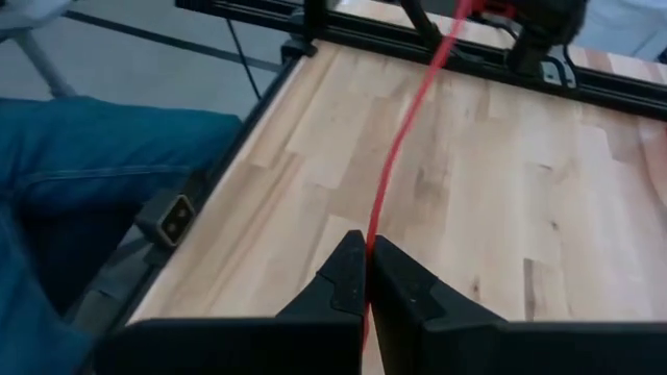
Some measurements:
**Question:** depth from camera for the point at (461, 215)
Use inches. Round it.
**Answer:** Looks like 16 in.

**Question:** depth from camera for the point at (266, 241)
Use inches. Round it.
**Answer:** Looks like 14 in.

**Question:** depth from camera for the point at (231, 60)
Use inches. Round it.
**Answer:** Looks like 70 in.

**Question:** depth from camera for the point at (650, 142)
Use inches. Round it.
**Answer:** Looks like 20 in.

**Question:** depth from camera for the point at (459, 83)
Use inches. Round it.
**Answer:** Looks like 22 in.

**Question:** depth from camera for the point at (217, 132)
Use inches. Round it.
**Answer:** Looks like 22 in.

